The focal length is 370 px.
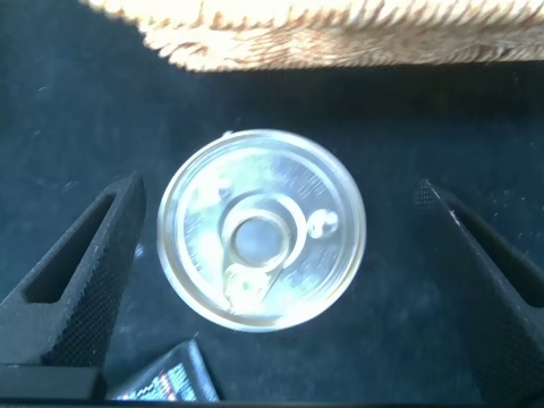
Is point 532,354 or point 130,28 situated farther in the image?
point 130,28

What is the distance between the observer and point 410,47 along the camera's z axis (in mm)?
126

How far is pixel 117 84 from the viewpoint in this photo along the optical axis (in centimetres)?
13.8

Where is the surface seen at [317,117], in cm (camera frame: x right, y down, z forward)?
(1.7, -3.3, 14.4)

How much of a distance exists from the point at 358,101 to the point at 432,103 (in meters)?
0.028

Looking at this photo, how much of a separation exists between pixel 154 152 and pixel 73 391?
99 millimetres

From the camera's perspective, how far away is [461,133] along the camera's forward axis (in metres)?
0.147

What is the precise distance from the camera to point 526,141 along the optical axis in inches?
5.85

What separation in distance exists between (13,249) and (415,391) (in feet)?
0.621

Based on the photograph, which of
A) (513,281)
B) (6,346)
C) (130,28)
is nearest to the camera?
(6,346)

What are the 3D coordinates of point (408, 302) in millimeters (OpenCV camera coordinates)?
(58, 42, 161)

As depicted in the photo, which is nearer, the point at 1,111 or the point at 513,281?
the point at 513,281

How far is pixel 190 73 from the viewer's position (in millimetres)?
138

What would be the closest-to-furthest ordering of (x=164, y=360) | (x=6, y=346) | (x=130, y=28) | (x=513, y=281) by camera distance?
(x=6, y=346) < (x=513, y=281) < (x=130, y=28) < (x=164, y=360)

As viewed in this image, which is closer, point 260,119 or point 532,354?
point 532,354

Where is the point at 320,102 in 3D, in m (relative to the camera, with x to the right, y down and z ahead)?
(0.018, -0.039, 0.143)

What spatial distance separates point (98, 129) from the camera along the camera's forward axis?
141 millimetres

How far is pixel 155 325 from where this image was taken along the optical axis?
0.524 feet

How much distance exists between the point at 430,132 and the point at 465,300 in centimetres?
7.3

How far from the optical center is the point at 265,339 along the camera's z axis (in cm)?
16.3

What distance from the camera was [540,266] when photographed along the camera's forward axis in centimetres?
15.9

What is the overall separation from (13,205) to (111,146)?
0.163 ft

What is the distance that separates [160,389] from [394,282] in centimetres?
11.1
